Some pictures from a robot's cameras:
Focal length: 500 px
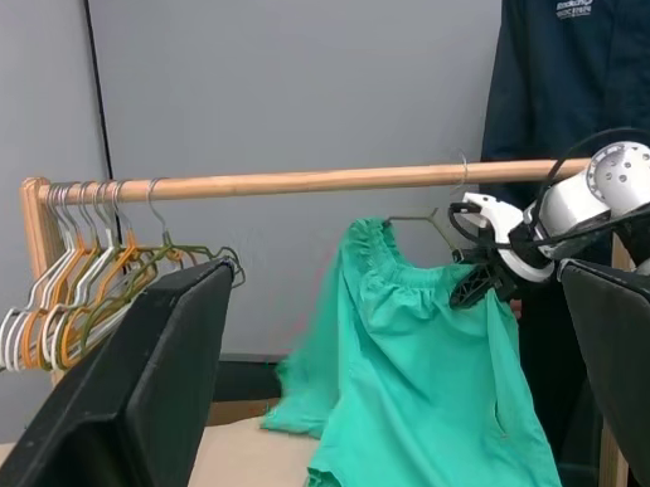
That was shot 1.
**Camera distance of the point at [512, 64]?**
Around 31.5 in.

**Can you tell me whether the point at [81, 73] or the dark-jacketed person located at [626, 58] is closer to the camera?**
The dark-jacketed person located at [626, 58] is nearer the lens.

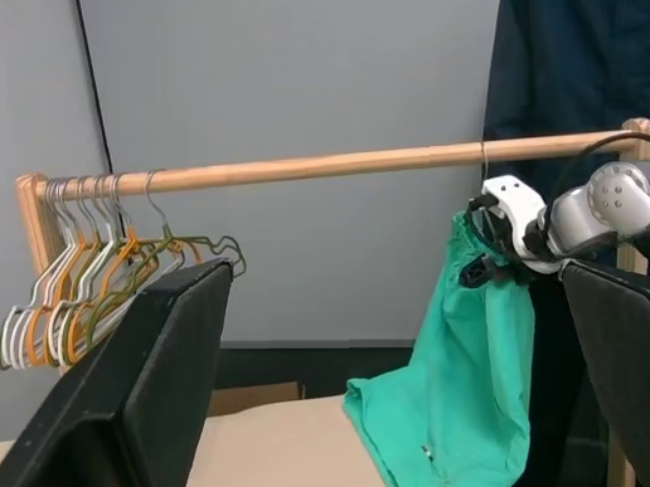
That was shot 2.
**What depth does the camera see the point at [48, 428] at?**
Roughly 2.3 in.

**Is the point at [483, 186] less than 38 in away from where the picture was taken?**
Yes

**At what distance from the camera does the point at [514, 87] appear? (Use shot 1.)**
It's 31.3 in away.

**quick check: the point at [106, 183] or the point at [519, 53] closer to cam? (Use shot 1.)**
The point at [106, 183], it seems.

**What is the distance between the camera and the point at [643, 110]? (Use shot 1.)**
Roughly 27.6 in.

